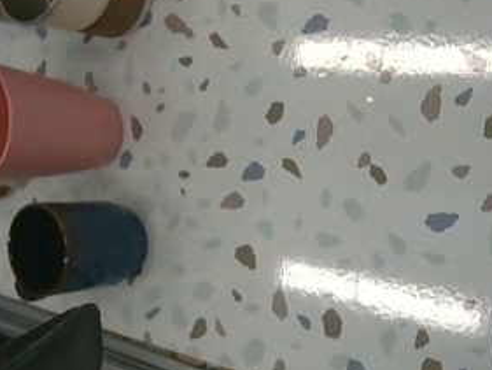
Question: If the coral cup at pixel (32, 121) were knocked straight sideways toward the closer of the photo's left and right edges, which edge would it head for, right or left?
Answer: left

Question: After the wrist spins the camera 360 degrees about its viewing axis, where does the coral cup at pixel (32, 121) appear, left or right?
Answer: left

